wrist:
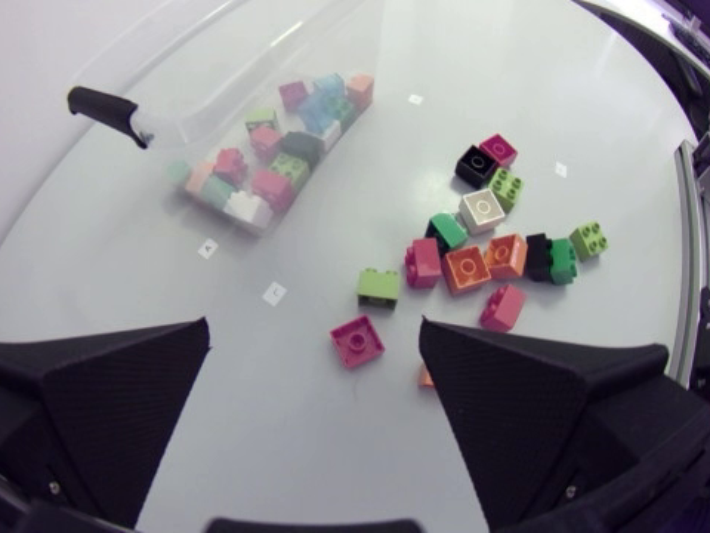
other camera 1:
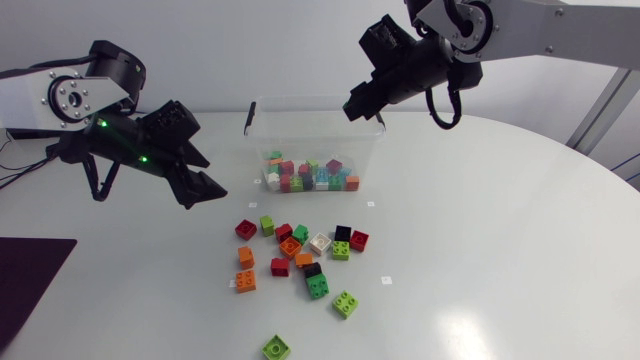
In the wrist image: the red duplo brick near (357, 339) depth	24.9 cm
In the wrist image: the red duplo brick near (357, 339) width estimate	3.5 cm
